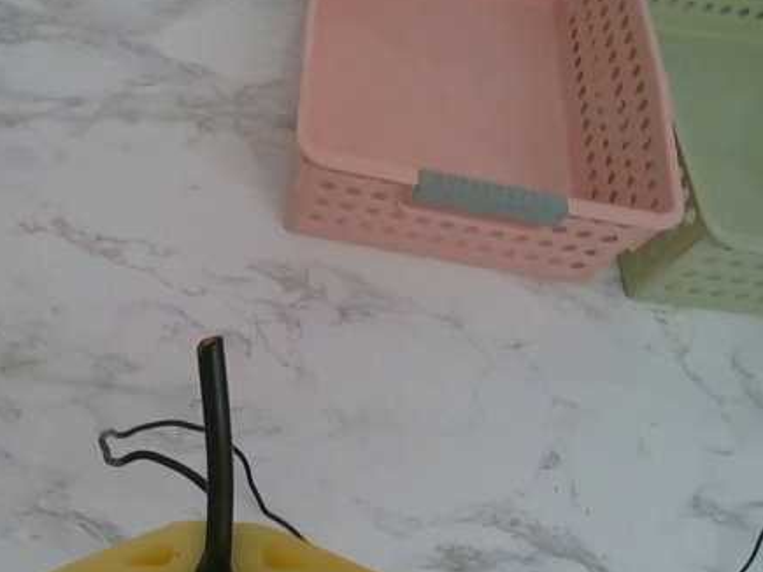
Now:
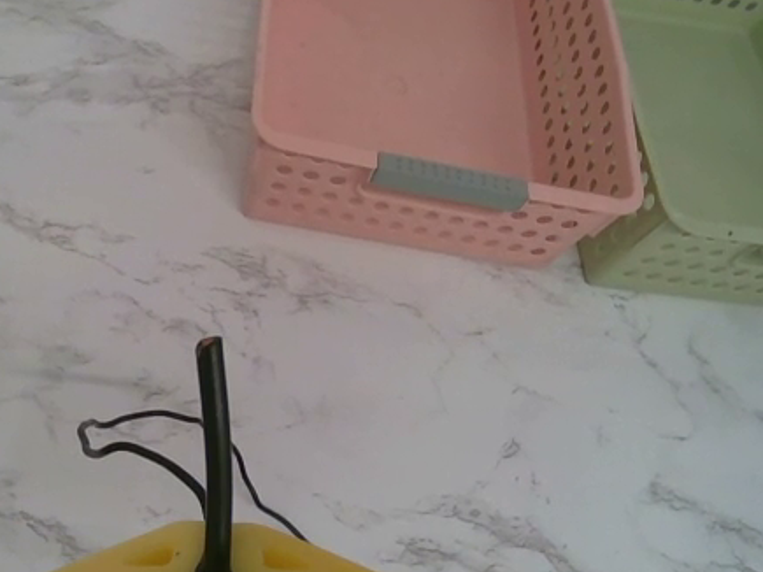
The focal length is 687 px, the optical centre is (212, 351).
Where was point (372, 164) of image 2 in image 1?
[413, 180]
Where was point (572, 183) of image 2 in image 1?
[612, 198]
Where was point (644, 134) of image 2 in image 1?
[685, 150]
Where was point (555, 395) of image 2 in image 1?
[594, 407]
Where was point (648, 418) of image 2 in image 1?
[690, 431]
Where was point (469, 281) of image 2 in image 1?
[508, 294]
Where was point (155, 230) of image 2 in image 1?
[201, 244]
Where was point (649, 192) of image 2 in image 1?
[690, 207]
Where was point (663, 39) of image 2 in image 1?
[707, 54]
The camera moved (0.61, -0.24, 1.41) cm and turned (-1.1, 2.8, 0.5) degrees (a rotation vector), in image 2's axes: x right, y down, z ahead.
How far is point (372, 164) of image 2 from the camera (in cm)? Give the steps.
Match in image 1: (413, 180)
Lens distortion: small
Without the rotation = (413, 180) rotated by (1.1, -2.8, -0.5) degrees = (376, 167)
Disparity in x = 376 - 372 = 4 px, too small to triangulate
Estimated depth ≈ 33.9 cm
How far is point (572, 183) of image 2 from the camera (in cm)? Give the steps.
Match in image 1: (612, 198)
Lens distortion: small
Without the rotation = (612, 198) rotated by (1.1, -2.8, -0.5) degrees = (569, 185)
Disparity in x = 569 - 572 = -3 px, too small to triangulate
Estimated depth ≈ 41.9 cm
